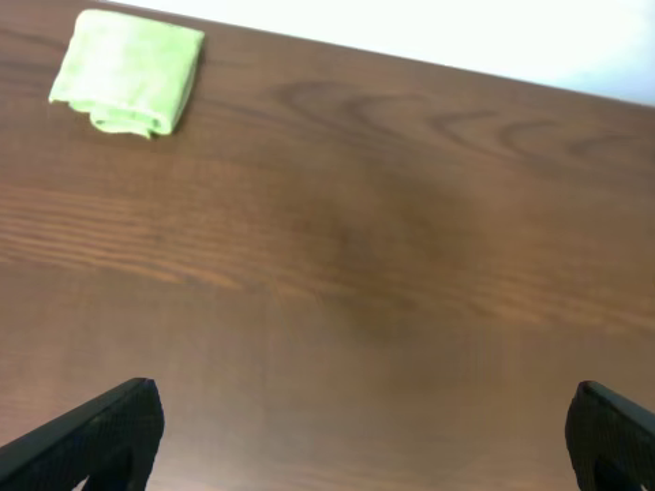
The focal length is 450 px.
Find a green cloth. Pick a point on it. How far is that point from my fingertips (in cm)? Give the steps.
Where the fingertips would meet: pixel (356, 403), depth ≈ 9.5 cm
Green cloth: pixel (126, 77), depth ≈ 47.0 cm
Forward = object depth − fingertip depth = 47.0 − 9.5 = 37.5 cm
Right of the fingertips ≈ -24.9 cm
Down from the fingertips ≈ -21.5 cm
Straight-line distance = √(forward² + right² + down²) = √(37.5² + (-24.9)² + (-21.5)²) = 49.9 cm
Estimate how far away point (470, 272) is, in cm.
50.0
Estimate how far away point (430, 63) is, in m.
0.612
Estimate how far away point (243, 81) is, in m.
0.544
